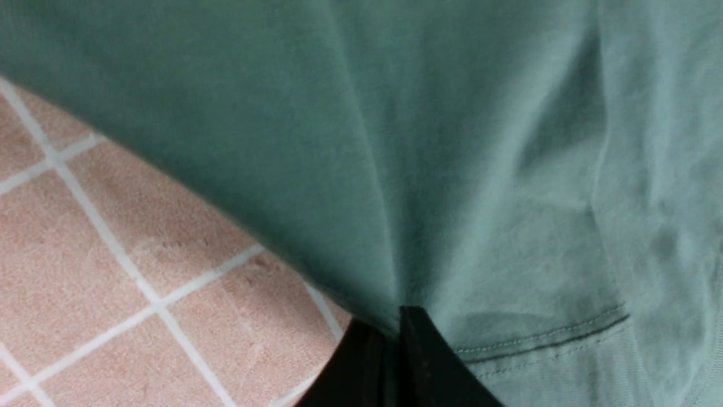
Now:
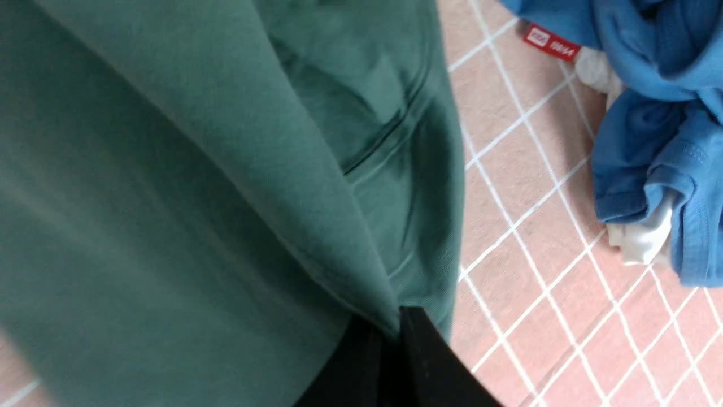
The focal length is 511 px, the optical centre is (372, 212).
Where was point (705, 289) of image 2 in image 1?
out of view
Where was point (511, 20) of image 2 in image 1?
out of view
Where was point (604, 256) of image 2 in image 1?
out of view
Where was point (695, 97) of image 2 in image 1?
out of view
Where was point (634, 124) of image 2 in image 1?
out of view
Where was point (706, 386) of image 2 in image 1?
out of view
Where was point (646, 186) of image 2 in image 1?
out of view
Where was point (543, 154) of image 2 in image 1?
out of view
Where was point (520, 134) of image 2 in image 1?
out of view
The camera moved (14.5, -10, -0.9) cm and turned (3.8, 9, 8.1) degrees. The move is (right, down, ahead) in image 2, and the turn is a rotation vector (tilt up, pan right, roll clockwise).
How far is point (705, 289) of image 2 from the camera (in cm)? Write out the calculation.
Match in image 1: out of view, so can't triangulate
Depth by eye ≈ 38.9 cm
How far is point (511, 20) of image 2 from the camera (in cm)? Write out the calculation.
Match in image 1: out of view, so can't triangulate
Depth by eye ≈ 28.4 cm
